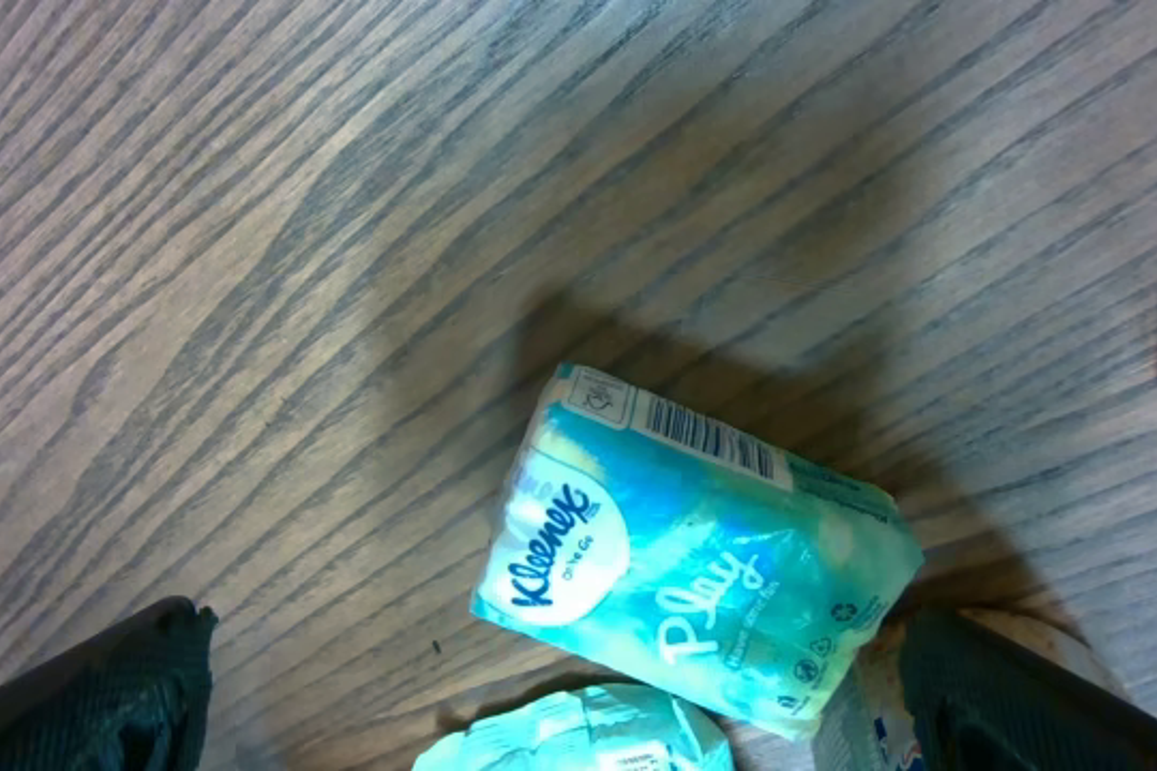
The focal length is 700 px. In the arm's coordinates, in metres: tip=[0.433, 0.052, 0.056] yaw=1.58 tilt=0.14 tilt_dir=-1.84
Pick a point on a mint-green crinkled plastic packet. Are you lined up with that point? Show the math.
Mint-green crinkled plastic packet: at (703, 564)
Spot straight below the gripper: (597, 503)
Offset right in the image ~ 0.020 m
Offset up in the image ~ -0.011 m
Image right, in the arm's axes = (cos(yaw), sin(yaw)) = (cos(1.58), sin(1.58)) = (-0.009, 1.000)
Image up, in the arm's axes = (-sin(yaw), cos(yaw)) = (-1.000, -0.009)
Move = offset right * image right + offset up * image up = 0.020 * (-0.009, 1.000) + (-0.011) * (-1.000, -0.009) = (0.011, 0.020) m
Goal = tip + move = (0.433, 0.052) + (0.011, 0.020) = (0.444, 0.072) m
Distance to move = sqrt(0.011**2 + 0.020**2) = 0.023 m
Lined up (within 0.02 m)? 0.023 >= 0.02, so no
